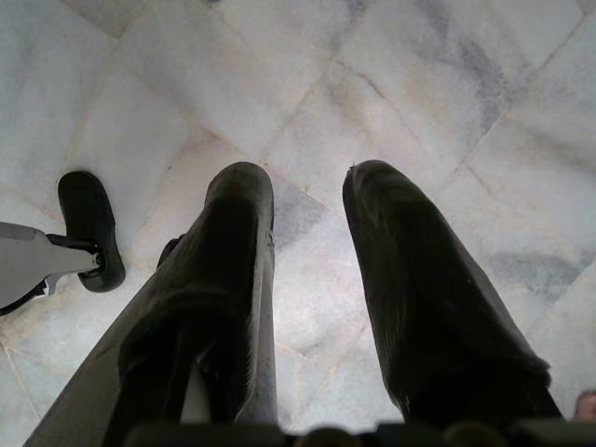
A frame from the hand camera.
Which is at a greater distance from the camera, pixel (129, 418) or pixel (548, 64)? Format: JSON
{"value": "pixel (548, 64)"}
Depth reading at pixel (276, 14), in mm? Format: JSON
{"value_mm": 582}
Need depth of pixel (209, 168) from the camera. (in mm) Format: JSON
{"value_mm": 609}
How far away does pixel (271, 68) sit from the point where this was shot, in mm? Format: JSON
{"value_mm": 592}
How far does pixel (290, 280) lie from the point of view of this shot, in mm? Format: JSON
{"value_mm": 647}
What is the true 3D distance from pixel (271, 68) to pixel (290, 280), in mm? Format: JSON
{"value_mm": 352}
